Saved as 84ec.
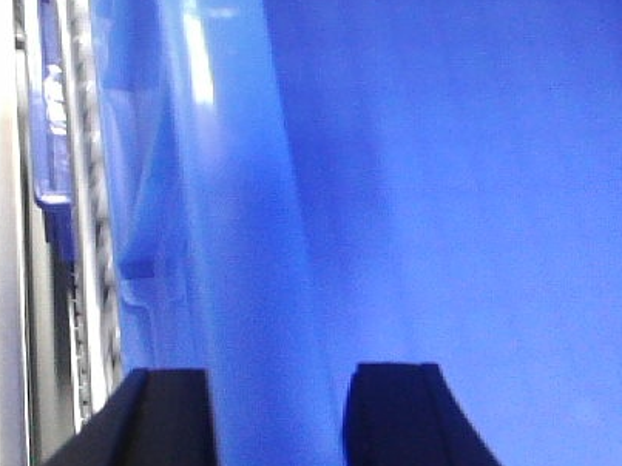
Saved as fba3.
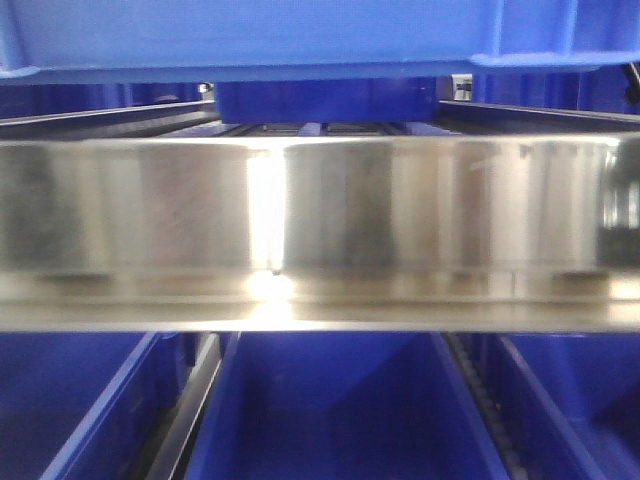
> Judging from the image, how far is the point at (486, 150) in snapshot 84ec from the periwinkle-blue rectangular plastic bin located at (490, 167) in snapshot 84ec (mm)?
Straight line: 7 mm.
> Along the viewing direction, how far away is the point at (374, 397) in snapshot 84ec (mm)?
96 mm or so.
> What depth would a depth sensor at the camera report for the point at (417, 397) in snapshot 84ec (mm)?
Maybe 97 mm.
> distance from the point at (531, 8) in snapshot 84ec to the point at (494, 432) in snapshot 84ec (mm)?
It's about 183 mm.
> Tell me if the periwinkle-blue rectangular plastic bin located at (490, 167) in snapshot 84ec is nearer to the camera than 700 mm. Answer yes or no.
Yes.
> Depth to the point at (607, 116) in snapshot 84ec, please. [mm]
333 mm, roughly.
